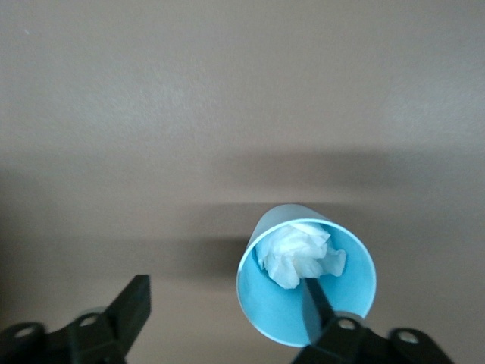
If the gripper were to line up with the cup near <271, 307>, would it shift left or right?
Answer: right
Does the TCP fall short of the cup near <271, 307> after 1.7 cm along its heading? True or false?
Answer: true
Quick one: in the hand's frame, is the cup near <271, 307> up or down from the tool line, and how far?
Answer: down by 2.2 cm
